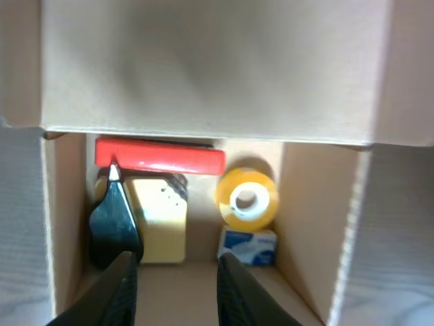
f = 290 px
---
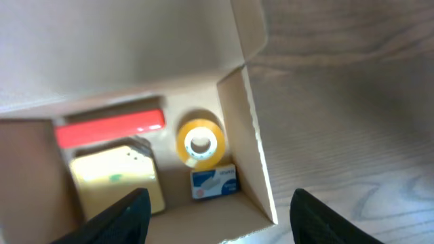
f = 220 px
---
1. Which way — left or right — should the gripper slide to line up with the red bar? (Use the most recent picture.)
left
